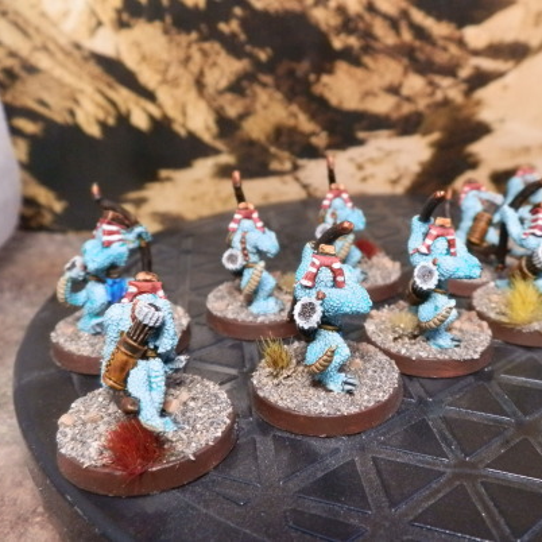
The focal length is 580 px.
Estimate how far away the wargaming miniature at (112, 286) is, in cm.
10.8
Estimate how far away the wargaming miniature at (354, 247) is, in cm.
13.9
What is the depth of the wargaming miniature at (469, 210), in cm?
14.4
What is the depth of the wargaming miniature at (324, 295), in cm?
9.4
